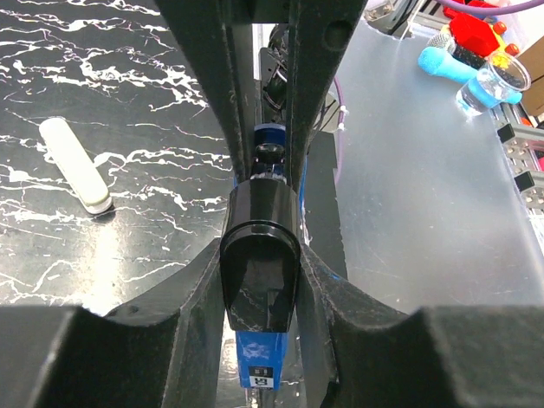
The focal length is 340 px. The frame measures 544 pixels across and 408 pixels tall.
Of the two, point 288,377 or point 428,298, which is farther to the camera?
point 428,298

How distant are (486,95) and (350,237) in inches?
16.59

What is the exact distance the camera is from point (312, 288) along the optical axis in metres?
0.092

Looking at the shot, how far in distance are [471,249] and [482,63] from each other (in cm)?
40.5

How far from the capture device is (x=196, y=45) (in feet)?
0.330

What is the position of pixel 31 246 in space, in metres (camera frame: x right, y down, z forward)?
(-0.250, 0.044, 0.344)

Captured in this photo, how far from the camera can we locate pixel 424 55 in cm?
66.3

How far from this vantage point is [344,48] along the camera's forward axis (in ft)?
0.329

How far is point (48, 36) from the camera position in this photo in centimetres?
45.1

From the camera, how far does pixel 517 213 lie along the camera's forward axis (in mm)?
601

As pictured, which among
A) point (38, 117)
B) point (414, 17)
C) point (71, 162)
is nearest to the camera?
point (71, 162)

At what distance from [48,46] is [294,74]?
19.19 inches

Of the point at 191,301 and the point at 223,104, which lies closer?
the point at 191,301

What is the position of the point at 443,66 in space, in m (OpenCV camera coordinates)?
(0.327, -0.263, 0.651)

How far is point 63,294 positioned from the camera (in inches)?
13.20

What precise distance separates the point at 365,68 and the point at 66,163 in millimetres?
525

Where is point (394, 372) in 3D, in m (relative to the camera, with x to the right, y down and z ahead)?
(0.011, 0.015, 0.030)

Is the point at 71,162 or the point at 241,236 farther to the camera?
the point at 71,162

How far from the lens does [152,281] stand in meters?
0.368

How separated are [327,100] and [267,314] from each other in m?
0.494

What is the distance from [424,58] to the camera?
66.3cm

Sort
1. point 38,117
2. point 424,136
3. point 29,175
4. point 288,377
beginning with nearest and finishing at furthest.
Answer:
point 288,377 < point 29,175 < point 38,117 < point 424,136

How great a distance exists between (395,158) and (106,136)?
434 mm
